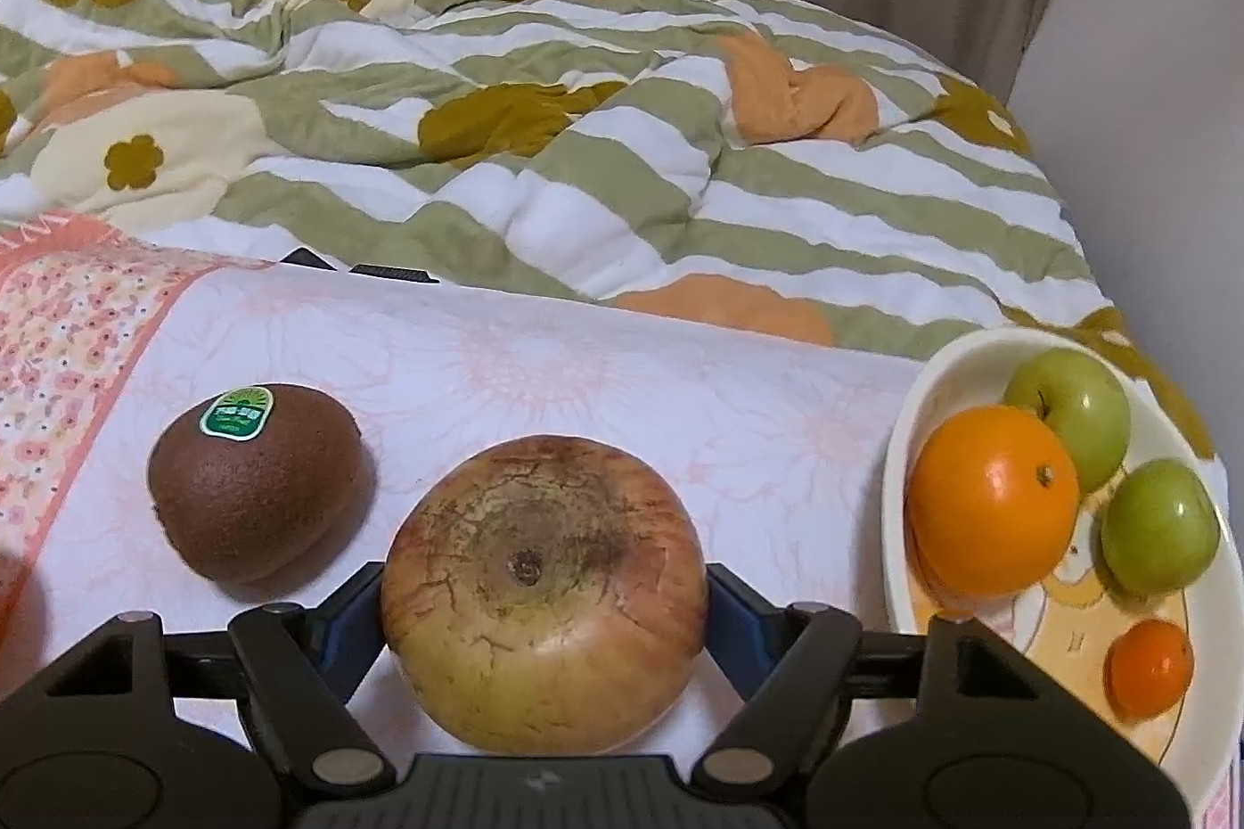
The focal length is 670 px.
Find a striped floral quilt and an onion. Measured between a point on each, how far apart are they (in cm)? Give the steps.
Striped floral quilt: pixel (532, 136), depth ≈ 56.0 cm
Onion: pixel (545, 593), depth ≈ 10.9 cm
Gap across the image ≈ 28.0 cm
Depth gap = 56.0 − 10.9 = 45.1 cm
Distance = √(gap across the image² + depth gap²) = √(28.0² + 45.1²) = 53.1 cm
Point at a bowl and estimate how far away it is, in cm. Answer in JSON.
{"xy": [902, 448], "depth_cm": 17.4}
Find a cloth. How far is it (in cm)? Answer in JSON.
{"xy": [576, 368], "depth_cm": 22.7}
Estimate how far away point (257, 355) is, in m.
0.223
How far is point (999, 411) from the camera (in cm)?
16.6
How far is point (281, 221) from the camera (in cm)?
52.2
